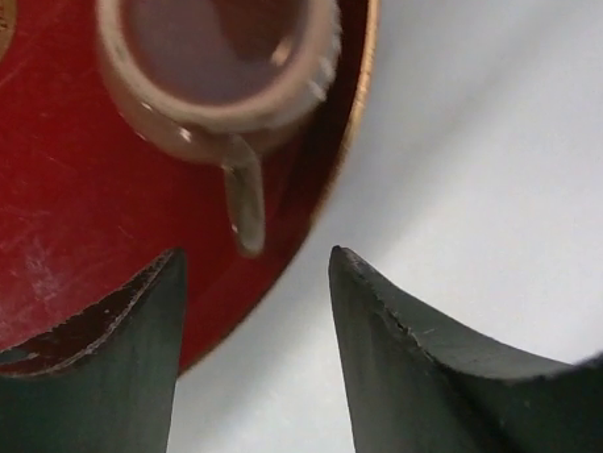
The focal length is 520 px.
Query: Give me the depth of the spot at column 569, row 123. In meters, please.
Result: 0.194 meters
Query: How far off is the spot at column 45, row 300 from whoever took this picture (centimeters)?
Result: 17.5 centimeters
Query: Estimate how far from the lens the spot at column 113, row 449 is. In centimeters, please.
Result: 7.7 centimeters
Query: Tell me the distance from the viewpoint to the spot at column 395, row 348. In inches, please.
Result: 3.2 inches
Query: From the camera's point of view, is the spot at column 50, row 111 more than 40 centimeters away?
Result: no
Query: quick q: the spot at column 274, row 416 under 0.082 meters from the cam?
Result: no
